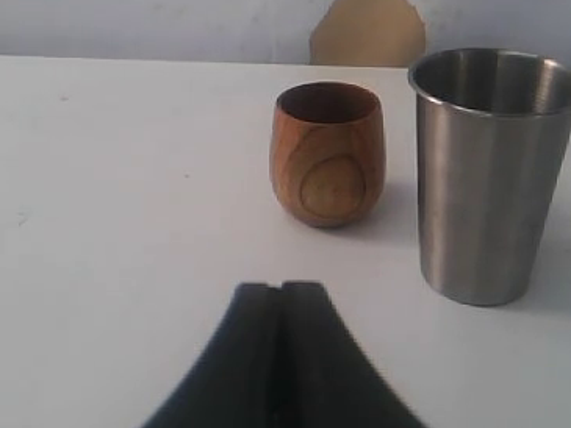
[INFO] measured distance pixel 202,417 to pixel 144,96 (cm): 63
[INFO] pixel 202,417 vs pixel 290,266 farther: pixel 290,266
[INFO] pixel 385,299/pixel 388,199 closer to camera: pixel 385,299
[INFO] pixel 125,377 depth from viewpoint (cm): 39
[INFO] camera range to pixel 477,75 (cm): 44
